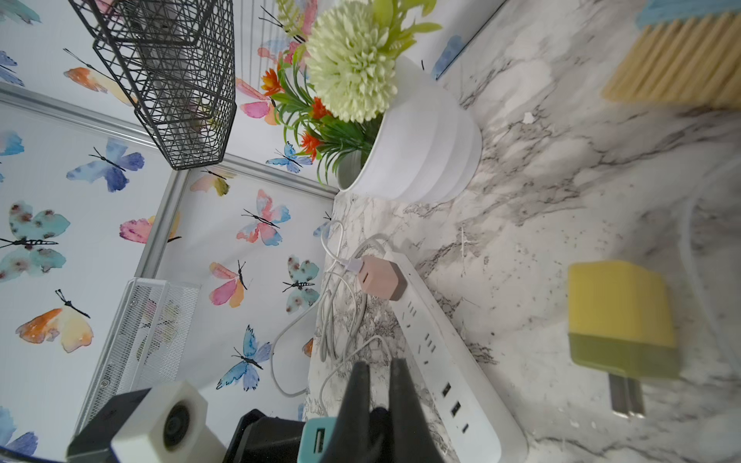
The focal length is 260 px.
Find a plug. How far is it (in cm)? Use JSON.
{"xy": [382, 280], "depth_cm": 27.0}
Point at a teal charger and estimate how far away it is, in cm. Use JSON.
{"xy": [320, 426], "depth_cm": 15.4}
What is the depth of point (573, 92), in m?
0.190
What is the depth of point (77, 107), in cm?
58.2
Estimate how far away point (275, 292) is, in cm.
71.3
